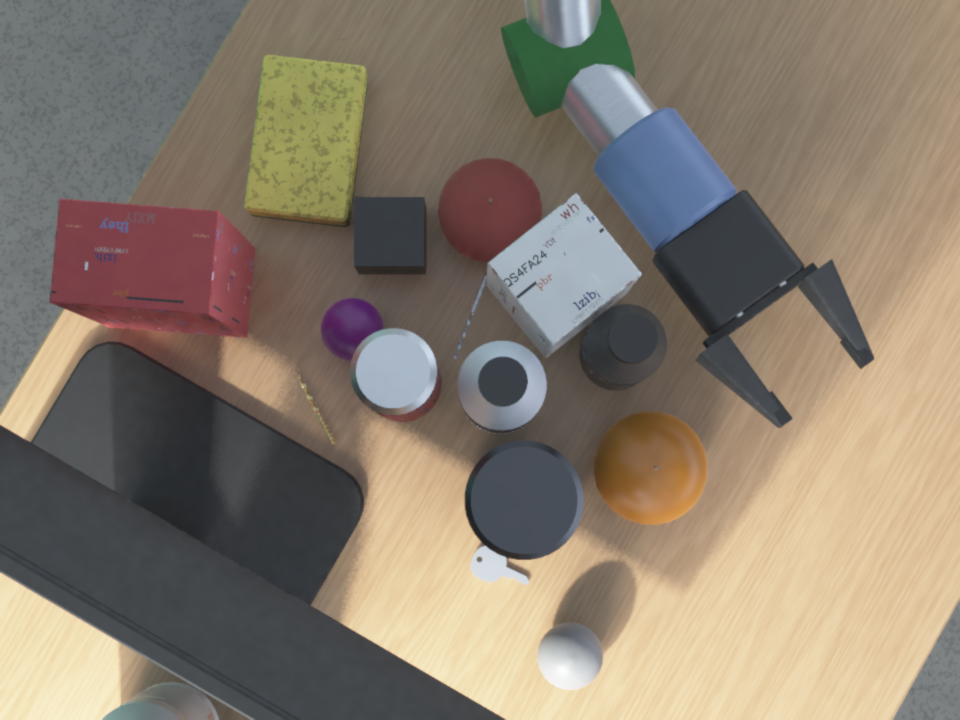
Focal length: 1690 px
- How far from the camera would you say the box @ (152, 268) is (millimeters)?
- The box @ (152, 268) appears at a camera distance of 999 mm.
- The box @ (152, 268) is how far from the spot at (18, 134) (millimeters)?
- The straight-line distance between the spot at (18, 134) and the box @ (152, 268) is 946 mm.
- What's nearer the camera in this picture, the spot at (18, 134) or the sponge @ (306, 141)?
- Looking at the spot at (18, 134) and the sponge @ (306, 141), what sits nearer the lens is the sponge @ (306, 141).
